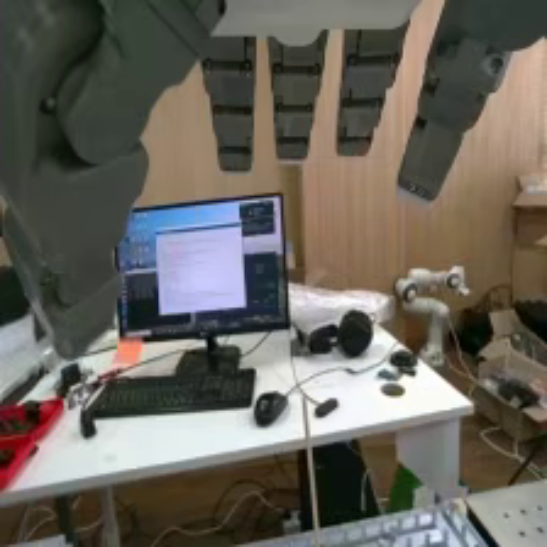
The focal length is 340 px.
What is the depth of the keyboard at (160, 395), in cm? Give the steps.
True size: about 43.9 cm
Edge pixels: (95, 400), (253, 388)
Size in pixels = sqrt((253 - 95)^2 + (400 - 388)^2) = 158 px
Depth = focal length * true size / size in pixels = 340 * 43.9 / 158 = 94.5 cm
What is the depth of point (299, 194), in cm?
271.5
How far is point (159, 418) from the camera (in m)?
0.844
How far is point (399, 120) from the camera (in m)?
2.607
